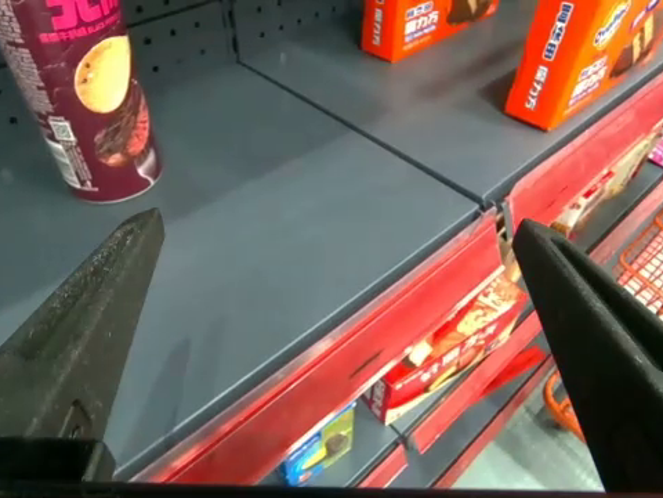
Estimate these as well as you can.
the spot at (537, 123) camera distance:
345 mm
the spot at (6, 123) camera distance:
324 mm
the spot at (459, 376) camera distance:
671 mm
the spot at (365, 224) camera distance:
279 mm
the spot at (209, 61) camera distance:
420 mm
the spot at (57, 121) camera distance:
248 mm
